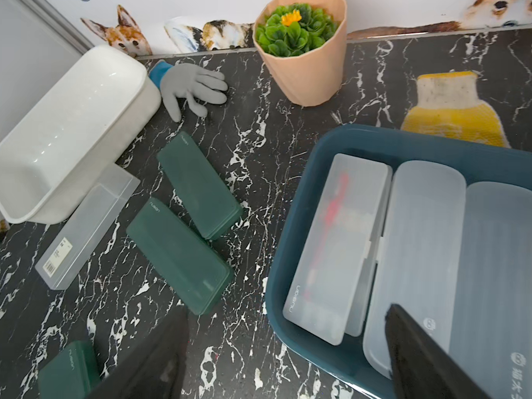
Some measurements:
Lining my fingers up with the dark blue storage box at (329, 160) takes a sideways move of 5 centimetres right.
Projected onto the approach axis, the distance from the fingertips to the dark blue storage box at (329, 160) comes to 25 centimetres.
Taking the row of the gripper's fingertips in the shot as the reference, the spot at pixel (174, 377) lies below it.
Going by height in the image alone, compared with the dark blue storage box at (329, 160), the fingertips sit lower.
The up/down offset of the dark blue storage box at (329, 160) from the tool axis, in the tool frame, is 5 centimetres down.
